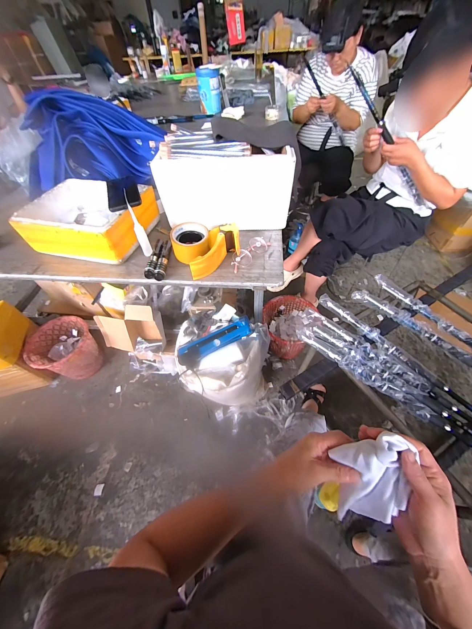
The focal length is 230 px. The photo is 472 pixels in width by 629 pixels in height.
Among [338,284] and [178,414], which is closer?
[178,414]

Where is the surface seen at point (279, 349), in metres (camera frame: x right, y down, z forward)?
(0.220, 0.181, 1.179)

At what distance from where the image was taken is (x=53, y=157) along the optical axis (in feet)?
2.202

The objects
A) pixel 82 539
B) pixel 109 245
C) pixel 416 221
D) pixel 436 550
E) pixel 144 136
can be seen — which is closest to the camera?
pixel 436 550

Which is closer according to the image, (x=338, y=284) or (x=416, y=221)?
(x=416, y=221)

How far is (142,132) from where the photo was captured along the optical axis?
70.1 centimetres

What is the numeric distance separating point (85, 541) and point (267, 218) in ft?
4.248

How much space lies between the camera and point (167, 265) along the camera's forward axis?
1.817 ft

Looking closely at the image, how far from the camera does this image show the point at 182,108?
175.1 centimetres

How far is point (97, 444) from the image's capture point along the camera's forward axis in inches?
41.02

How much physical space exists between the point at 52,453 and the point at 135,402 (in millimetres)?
387

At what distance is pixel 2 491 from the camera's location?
3.109 feet

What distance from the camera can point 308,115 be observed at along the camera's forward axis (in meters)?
1.353

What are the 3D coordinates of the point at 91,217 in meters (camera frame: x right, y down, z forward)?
(-0.365, -0.245, 0.582)

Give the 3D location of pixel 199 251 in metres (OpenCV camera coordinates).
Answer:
(-0.088, -0.154, 0.565)

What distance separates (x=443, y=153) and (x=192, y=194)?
6.787ft

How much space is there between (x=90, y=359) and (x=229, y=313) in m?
0.794

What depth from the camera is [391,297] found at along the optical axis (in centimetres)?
86.7

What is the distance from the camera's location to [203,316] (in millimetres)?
956

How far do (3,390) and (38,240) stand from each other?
1.023 meters

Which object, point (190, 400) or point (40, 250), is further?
point (190, 400)

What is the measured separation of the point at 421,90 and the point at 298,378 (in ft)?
3.248

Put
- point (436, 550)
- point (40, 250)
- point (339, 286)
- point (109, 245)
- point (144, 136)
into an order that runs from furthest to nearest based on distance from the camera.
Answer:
1. point (339, 286)
2. point (144, 136)
3. point (40, 250)
4. point (109, 245)
5. point (436, 550)
